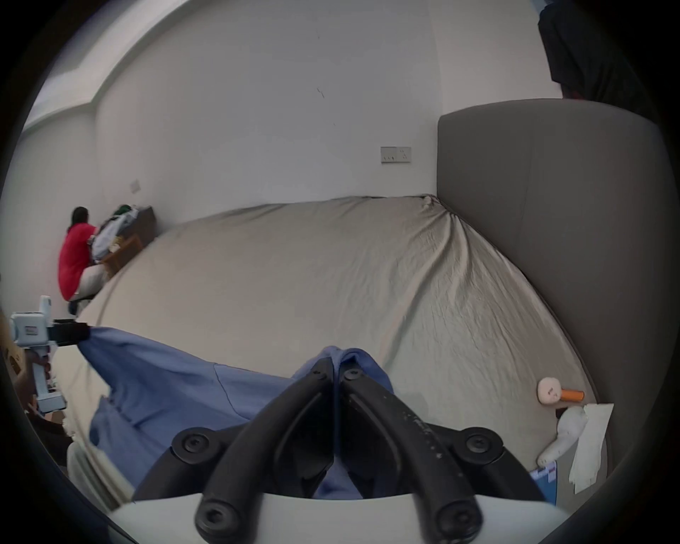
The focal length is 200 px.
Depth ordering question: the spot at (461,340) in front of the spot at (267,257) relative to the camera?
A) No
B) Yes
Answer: B
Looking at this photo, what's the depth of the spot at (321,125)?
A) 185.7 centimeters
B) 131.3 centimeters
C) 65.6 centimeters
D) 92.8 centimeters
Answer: D
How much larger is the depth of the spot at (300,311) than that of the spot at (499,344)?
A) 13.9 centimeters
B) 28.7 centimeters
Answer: A
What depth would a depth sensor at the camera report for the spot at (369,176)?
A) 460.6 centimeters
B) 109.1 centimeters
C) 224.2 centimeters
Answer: B
